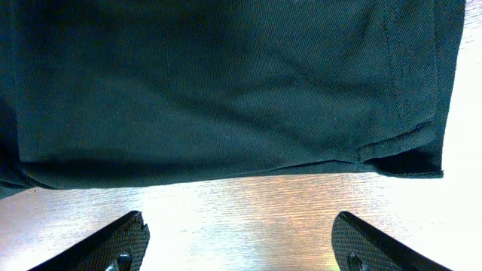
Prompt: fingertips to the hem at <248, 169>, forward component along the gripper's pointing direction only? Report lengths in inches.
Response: 3 inches

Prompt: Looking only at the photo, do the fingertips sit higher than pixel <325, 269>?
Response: yes

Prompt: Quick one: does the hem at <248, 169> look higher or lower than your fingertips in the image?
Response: higher

